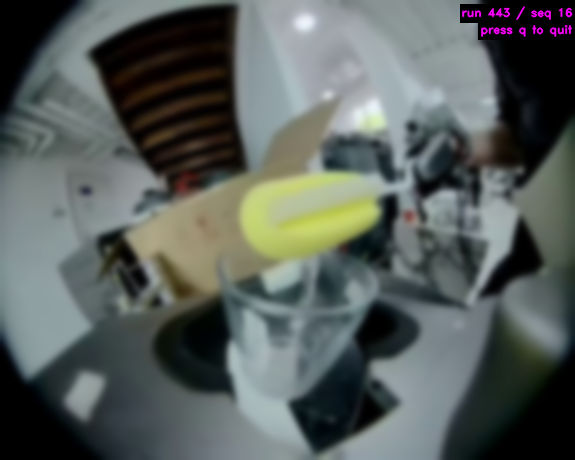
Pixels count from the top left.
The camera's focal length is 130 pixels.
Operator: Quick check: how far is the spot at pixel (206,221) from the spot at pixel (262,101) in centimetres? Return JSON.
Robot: {"result_cm": 102.6}
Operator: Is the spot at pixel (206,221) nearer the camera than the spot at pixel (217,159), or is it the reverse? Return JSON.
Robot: {"result": "spot at pixel (206,221)"}
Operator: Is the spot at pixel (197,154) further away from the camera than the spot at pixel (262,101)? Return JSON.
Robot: {"result": true}
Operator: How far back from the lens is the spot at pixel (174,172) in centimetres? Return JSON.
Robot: {"result_cm": 151.8}
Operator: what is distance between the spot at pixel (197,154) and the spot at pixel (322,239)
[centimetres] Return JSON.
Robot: {"result_cm": 226.8}
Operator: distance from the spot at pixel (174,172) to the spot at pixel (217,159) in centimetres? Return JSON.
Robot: {"result_cm": 66.2}
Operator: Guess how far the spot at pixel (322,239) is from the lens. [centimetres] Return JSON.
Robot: {"result_cm": 6.1}
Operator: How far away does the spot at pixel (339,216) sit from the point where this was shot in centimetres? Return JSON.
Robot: {"result_cm": 6.2}
